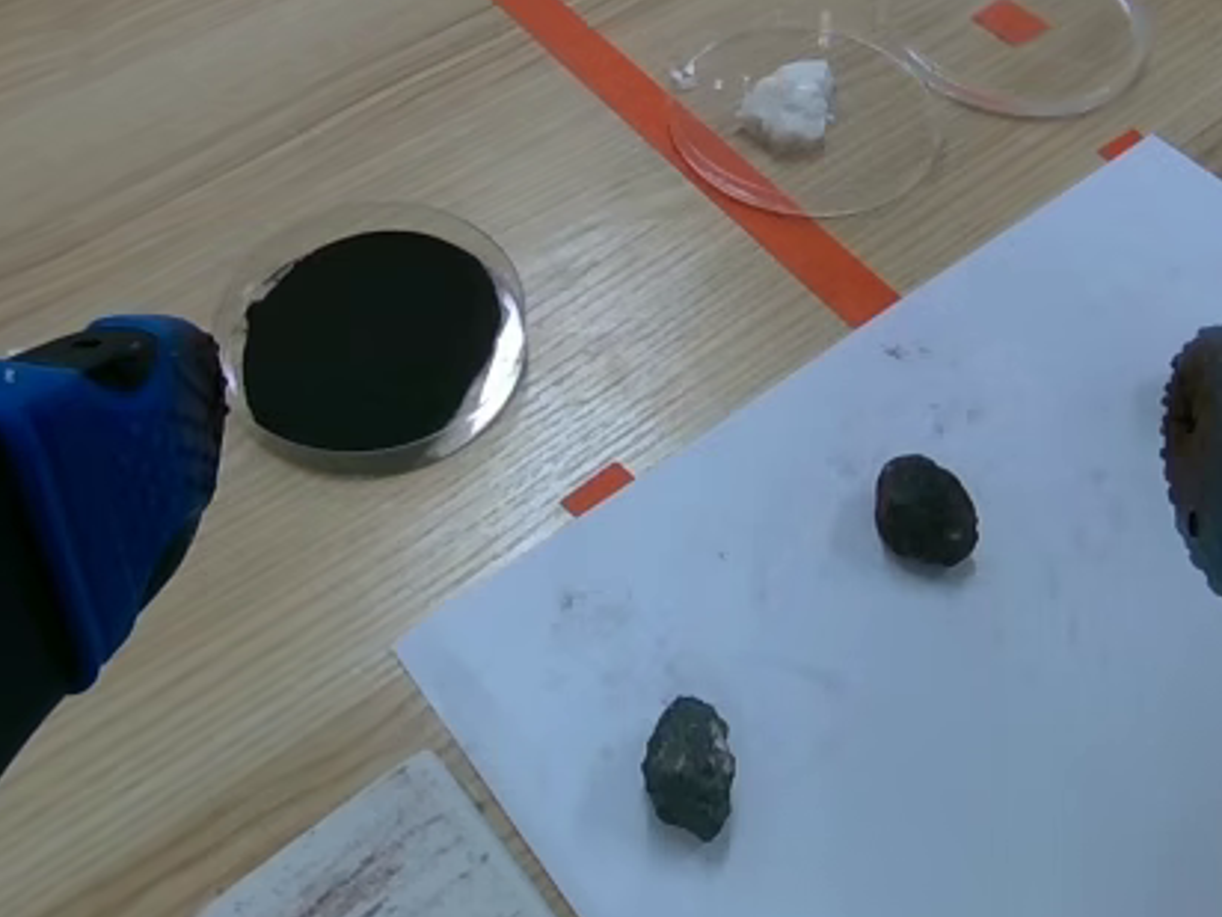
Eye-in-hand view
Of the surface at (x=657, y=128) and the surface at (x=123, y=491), the surface at (x=657, y=128) is lower.
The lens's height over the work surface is 266 mm.
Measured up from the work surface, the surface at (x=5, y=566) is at 191 mm.
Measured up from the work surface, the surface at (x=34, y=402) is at 197 mm.
